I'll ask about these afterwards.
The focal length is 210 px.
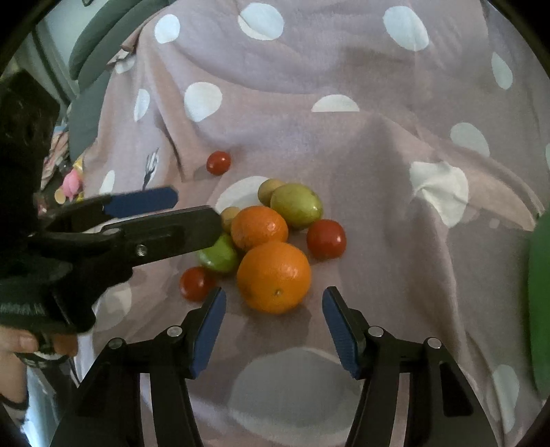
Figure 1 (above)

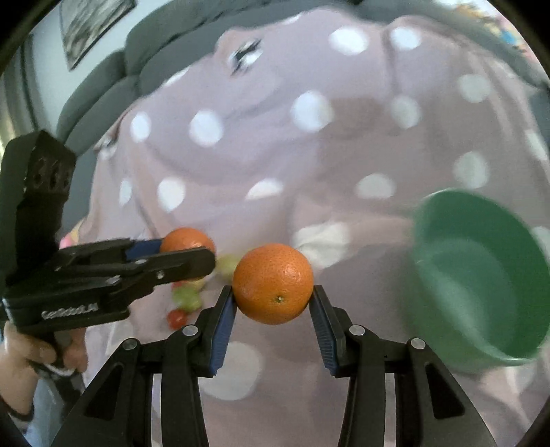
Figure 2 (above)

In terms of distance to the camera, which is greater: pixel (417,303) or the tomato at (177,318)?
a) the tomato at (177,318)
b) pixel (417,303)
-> a
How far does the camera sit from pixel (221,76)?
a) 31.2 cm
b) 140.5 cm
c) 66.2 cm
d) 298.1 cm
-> a
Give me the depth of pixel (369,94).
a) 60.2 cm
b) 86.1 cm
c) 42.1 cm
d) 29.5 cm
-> d
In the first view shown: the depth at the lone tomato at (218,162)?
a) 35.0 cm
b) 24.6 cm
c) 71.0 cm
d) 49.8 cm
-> b
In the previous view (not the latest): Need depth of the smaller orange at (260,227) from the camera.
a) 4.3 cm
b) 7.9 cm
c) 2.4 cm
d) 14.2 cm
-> d
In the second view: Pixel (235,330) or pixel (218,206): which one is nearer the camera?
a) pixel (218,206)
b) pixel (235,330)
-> b
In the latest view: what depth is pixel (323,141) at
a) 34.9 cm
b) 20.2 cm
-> a
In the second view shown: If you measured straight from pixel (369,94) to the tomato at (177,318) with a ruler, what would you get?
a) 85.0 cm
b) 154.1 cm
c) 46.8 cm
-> c
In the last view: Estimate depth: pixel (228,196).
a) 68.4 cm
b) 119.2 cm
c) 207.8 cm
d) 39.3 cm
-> d
